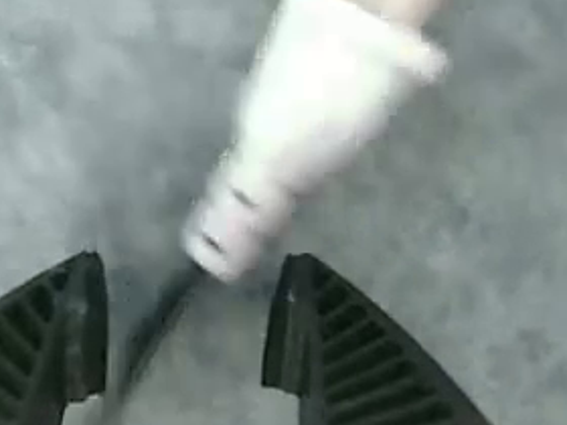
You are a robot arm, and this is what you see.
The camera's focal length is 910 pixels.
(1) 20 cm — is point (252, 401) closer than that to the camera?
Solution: Yes
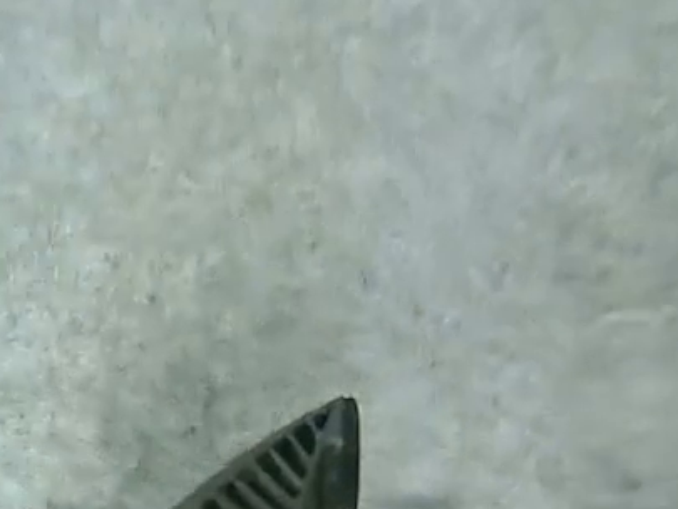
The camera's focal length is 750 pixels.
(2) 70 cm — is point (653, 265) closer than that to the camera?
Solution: Yes
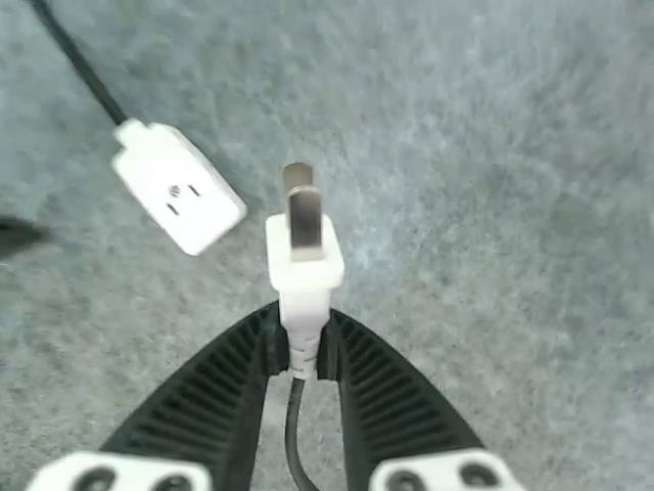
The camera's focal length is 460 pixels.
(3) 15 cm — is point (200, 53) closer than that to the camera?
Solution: No
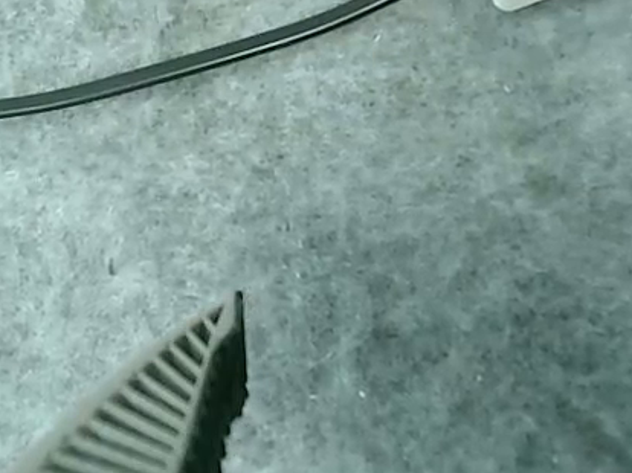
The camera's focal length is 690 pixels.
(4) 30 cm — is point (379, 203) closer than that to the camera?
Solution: Yes
